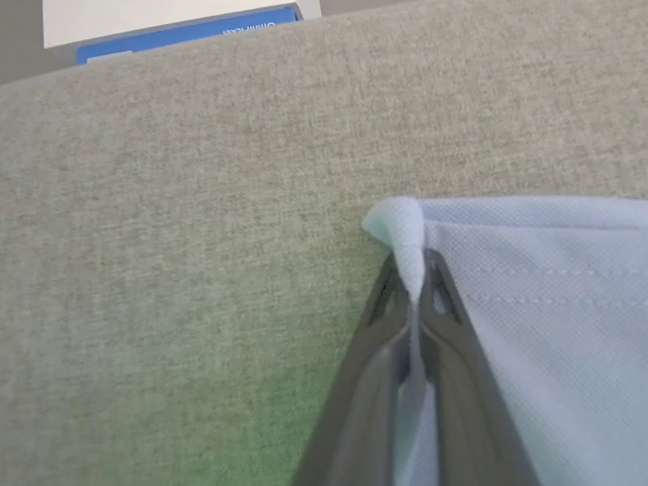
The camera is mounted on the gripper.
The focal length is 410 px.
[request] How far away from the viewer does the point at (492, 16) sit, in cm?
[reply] 10.5 centimeters
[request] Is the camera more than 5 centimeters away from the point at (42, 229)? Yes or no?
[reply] yes
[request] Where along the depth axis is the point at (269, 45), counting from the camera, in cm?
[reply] 11.7 centimeters
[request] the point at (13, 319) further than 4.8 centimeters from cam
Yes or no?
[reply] yes
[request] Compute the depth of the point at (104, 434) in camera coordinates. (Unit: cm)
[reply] 9.9 centimeters
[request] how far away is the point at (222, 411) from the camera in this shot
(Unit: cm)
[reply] 9.5 centimeters
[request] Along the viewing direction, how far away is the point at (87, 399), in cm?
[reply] 10.2 centimeters
